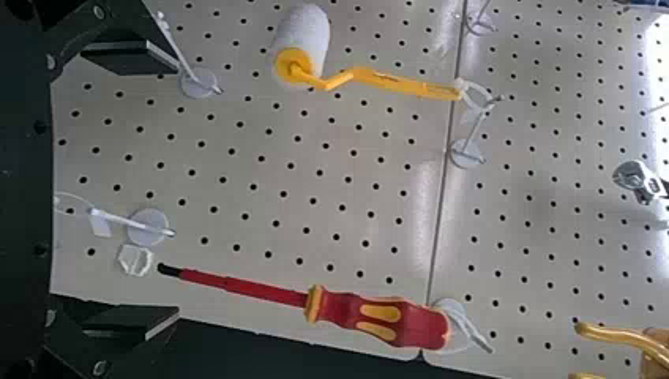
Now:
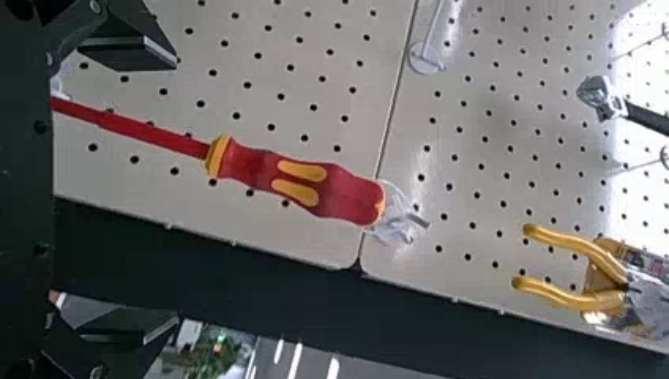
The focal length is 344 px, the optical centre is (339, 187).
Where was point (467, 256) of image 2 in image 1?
[520, 339]
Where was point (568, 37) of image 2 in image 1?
[599, 111]
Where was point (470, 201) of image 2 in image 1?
[519, 285]
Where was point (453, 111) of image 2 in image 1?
[495, 200]
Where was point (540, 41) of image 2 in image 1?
[572, 120]
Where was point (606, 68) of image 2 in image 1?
[641, 137]
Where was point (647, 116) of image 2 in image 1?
out of view
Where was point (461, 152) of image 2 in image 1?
[506, 239]
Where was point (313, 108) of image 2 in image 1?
[370, 214]
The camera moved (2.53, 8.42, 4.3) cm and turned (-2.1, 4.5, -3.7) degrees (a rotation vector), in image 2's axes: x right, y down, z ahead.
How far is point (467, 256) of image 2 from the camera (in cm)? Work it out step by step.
Match in image 1: (520, 339)
Lens distortion: small
Without the rotation = (520, 339) rotated by (2.1, -4.5, 3.7) degrees = (475, 329)
Parallax in y = 329 - 256 = 73 px
Pixels from centre = 329 - 187 = 142 px
Depth = (focal length × move down - pixels from centre × move ahead) / parallax = (344 × 8.42 - 142 × 4.3) / 73 = (2896.48 - 610.6) / 73 = 2285.88 / 73 = 31.3 cm
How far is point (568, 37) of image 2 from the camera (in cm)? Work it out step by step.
Match in image 1: (599, 111)
Lens distortion: small
Without the rotation = (599, 111) rotated by (2.1, -4.5, 3.7) degrees = (565, 118)
Parallax in y = 118 - 37 = 81 px
Pixels from centre = 118 - 187 = -69 px
Depth = (focal length × move down - pixels from centre × move ahead) / parallax = (344 × 8.42 - (-69) × 4.3) / 81 = (2896.48 - (-296.7)) / 81 = 3193.18 / 81 = 39.4 cm
